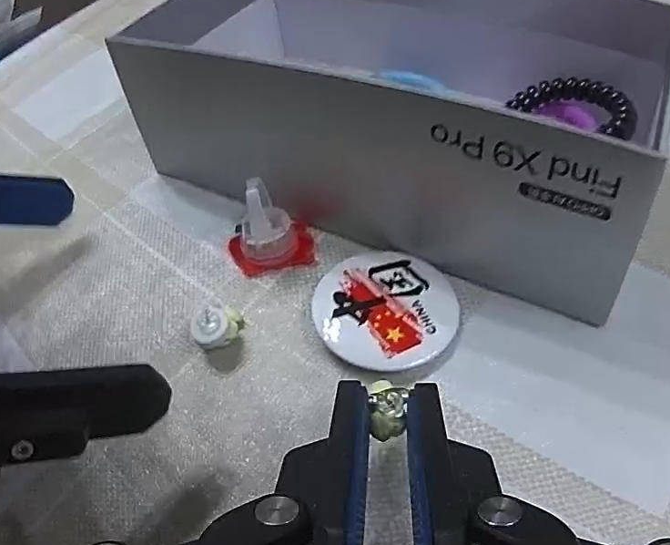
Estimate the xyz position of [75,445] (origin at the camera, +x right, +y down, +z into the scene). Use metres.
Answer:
(-0.055, 0.036, 0.105)

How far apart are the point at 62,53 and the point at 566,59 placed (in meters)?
0.31

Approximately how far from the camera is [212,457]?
14.2 centimetres

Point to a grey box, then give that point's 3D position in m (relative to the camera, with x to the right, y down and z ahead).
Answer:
(400, 161), at (0.017, -0.029, 0.145)

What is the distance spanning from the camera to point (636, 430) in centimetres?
12.8

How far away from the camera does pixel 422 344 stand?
14.9 cm

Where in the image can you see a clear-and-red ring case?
(269,234)

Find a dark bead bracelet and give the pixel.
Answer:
[573, 91]

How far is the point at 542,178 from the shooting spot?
0.12 m

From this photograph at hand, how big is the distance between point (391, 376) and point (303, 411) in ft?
0.08

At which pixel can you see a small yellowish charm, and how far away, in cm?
[387, 412], 12.0 cm

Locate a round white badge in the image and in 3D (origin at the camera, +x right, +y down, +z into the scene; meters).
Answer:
(387,313), at (0.015, 0.012, 0.156)

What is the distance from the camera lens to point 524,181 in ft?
0.42

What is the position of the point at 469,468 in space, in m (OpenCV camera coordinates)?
(0.022, 0.033, 0.088)

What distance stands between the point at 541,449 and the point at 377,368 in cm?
4.8

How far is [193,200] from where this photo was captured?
20.8 centimetres

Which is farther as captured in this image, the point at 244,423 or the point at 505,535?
the point at 244,423

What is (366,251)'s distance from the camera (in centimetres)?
18.1

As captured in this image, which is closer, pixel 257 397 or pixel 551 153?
pixel 551 153

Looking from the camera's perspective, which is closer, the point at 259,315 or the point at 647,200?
the point at 647,200

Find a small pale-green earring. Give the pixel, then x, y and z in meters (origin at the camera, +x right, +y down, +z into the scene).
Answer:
(216, 327), at (-0.035, 0.016, 0.160)

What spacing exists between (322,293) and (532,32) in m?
0.13

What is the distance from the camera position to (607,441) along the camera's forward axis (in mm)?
128
